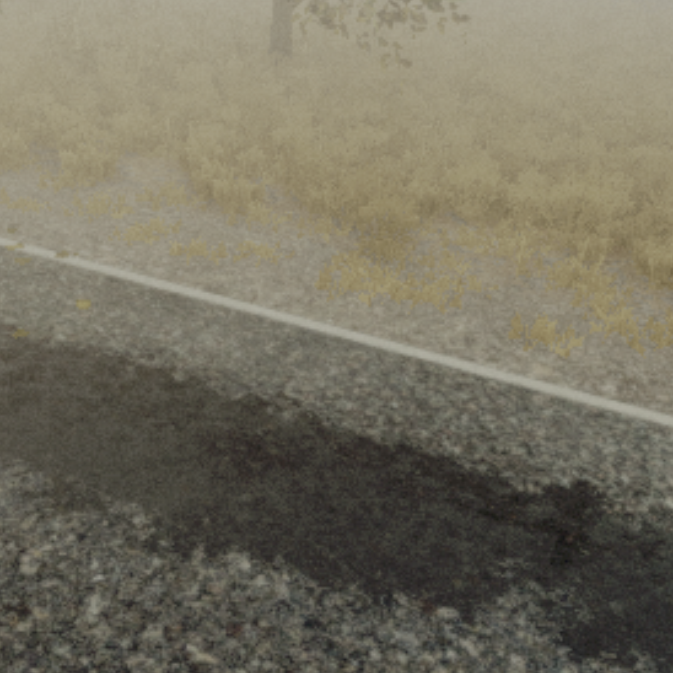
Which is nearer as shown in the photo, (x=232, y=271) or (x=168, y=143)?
(x=232, y=271)

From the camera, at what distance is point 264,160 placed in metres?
9.74

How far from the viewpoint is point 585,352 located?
21.2 ft

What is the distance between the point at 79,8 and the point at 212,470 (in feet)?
48.1

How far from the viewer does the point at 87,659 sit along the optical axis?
3318 millimetres

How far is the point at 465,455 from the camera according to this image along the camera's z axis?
4800mm

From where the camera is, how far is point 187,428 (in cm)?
481

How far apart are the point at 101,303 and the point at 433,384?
2689 mm

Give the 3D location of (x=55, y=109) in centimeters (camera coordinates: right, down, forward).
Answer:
(-347, -280, 984)

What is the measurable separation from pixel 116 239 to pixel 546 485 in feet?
16.4

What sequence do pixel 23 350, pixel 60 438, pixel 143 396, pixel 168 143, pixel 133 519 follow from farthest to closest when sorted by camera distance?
pixel 168 143 → pixel 23 350 → pixel 143 396 → pixel 60 438 → pixel 133 519

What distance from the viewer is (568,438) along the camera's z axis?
5.07 metres

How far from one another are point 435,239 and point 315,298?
1.98m

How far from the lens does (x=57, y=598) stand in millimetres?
3594

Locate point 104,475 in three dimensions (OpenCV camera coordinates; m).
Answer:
(-1.28, 0.77, 4.36)

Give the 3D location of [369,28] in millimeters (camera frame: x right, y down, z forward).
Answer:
(801, -7354, 18977)

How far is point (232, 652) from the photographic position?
340cm

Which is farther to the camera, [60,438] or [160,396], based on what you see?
[160,396]

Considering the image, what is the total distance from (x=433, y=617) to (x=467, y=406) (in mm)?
1927

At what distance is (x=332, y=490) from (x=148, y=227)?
4517 millimetres

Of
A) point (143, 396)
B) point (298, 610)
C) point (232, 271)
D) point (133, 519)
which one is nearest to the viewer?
point (298, 610)

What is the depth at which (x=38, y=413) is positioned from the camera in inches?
190

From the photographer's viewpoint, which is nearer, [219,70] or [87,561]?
[87,561]
